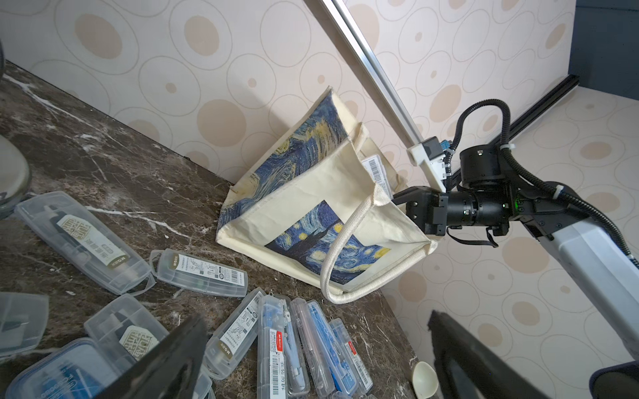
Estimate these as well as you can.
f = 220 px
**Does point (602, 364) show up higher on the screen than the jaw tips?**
No.

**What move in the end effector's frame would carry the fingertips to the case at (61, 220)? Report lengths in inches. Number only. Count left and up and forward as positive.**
[10.3, -1.3, 5.2]

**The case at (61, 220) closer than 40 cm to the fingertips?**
Yes.

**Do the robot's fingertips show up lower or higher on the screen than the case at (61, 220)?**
Lower.

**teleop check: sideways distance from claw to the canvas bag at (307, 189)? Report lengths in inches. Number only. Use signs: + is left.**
0.6

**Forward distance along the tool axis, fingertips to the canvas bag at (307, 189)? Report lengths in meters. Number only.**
0.246

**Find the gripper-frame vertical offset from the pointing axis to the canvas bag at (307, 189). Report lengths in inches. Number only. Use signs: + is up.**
-2.0

